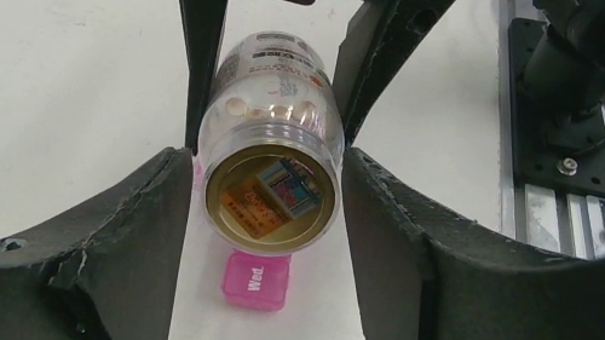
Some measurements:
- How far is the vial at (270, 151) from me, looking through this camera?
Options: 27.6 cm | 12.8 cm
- 12.8 cm
